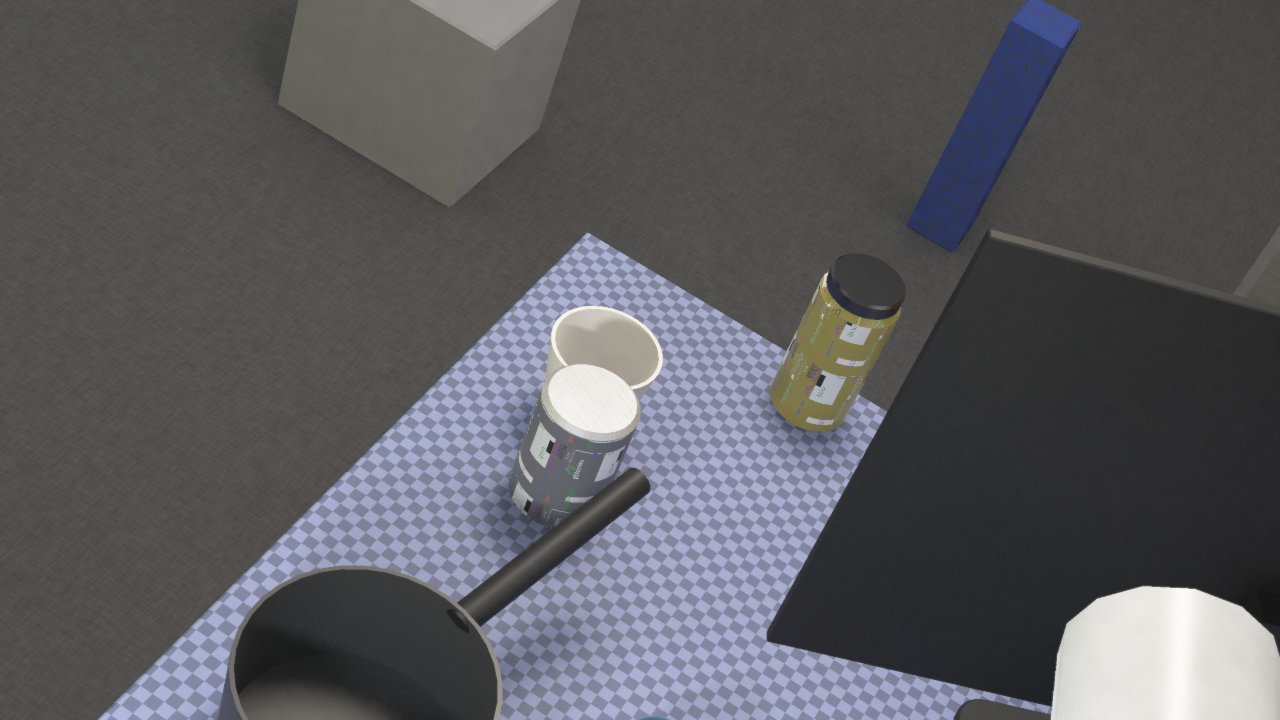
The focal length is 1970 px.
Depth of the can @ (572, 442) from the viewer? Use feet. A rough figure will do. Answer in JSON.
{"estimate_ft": 5}
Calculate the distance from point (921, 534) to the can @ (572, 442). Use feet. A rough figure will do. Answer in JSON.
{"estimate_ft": 1}
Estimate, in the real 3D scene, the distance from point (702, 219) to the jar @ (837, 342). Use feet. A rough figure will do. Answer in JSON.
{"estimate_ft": 5}
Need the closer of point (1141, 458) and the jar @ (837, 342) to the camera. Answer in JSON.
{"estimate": "point (1141, 458)"}
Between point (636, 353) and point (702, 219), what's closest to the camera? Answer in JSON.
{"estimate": "point (636, 353)"}
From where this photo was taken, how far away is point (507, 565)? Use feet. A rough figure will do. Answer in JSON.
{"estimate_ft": 4}
